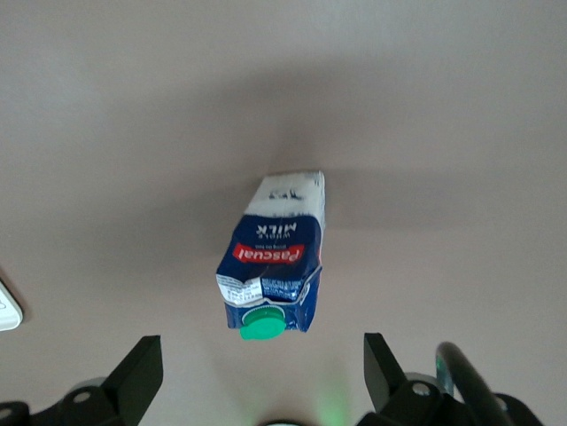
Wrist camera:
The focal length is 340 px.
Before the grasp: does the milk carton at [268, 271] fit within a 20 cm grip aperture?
yes

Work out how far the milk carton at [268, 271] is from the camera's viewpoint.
About 9.9 in.

